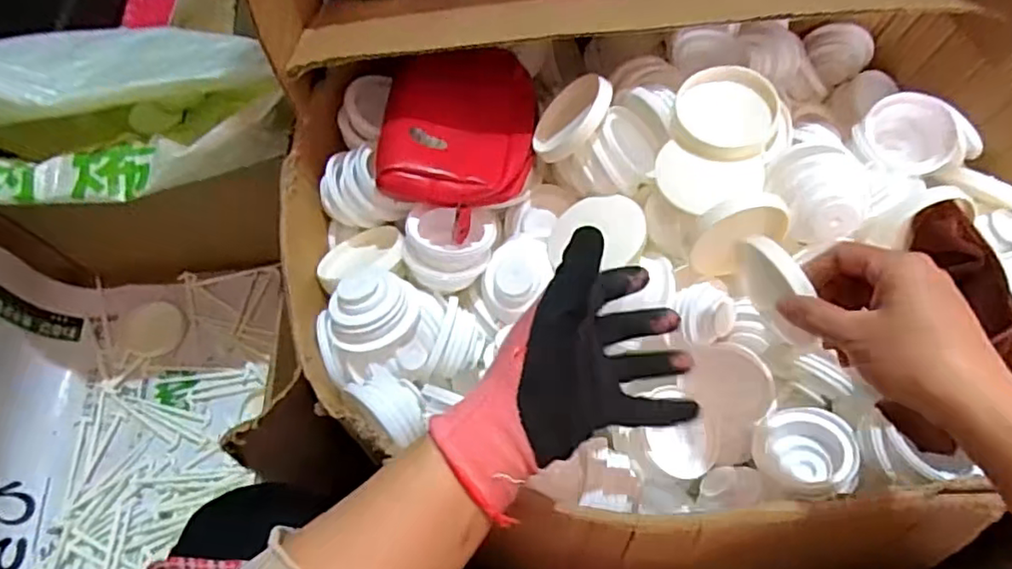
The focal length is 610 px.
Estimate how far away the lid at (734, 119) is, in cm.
49.4
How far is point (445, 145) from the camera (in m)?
0.525
